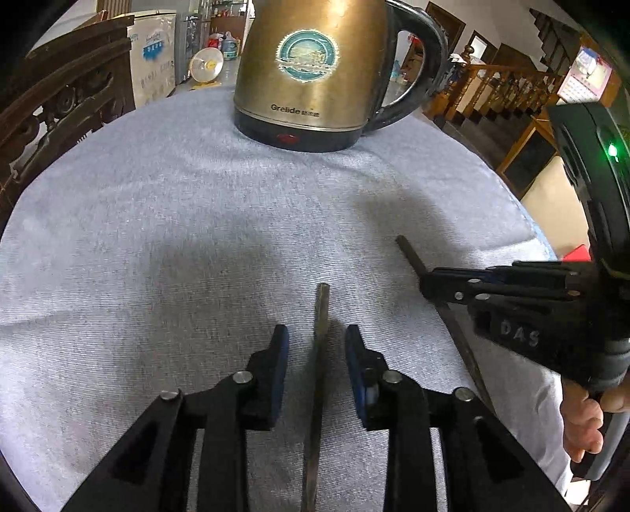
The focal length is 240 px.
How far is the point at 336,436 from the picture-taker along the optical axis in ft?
0.35

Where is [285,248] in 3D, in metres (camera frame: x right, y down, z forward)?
(-0.019, -0.014, 0.156)

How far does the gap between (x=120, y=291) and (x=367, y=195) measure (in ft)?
0.67

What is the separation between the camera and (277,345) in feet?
0.33

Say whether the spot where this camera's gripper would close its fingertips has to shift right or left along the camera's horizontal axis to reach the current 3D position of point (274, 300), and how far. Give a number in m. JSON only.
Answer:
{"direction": "left", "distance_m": 0.023}

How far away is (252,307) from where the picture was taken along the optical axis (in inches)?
5.22

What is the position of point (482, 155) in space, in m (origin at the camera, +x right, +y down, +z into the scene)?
(1.690, -1.158, 1.799)

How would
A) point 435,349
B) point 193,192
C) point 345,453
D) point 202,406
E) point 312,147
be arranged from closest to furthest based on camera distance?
point 202,406
point 345,453
point 435,349
point 193,192
point 312,147

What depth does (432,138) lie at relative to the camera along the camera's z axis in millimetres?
339

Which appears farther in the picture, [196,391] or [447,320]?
[447,320]

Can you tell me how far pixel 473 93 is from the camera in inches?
71.55

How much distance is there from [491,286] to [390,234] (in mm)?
95

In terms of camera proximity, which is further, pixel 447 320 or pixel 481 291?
pixel 447 320

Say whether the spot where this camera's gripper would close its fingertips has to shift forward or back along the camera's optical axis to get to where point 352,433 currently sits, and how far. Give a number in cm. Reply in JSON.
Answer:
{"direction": "back", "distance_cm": 2.3}

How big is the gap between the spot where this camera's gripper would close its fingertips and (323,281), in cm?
3.5

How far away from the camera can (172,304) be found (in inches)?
4.78

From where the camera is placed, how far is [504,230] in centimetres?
24.9

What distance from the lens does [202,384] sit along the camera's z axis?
10.5cm

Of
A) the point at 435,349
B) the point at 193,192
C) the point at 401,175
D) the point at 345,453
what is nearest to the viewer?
the point at 345,453

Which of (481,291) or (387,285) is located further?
(387,285)

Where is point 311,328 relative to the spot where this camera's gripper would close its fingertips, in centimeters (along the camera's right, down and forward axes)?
(-0.1, -0.2, 0.4)

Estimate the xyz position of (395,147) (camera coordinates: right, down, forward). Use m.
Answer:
(0.104, -0.158, 0.271)

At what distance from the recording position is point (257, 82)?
165mm

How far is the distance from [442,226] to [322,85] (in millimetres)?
171

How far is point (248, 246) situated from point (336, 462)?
13.9 cm

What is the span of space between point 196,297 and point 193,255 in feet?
0.10

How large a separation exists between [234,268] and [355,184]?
0.13m
